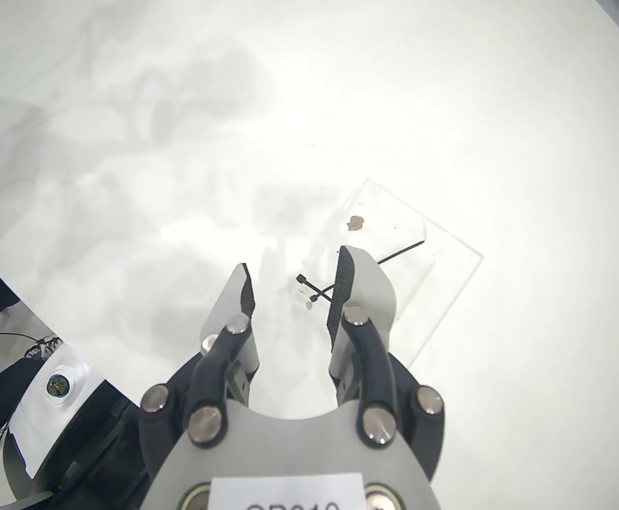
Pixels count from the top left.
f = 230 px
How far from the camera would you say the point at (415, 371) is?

20.1 cm

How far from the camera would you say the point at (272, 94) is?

18.9 cm

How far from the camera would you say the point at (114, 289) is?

18.3 cm

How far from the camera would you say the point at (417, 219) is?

20.0 cm

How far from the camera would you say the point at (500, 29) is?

19.3 cm

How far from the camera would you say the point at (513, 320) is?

20.2 cm

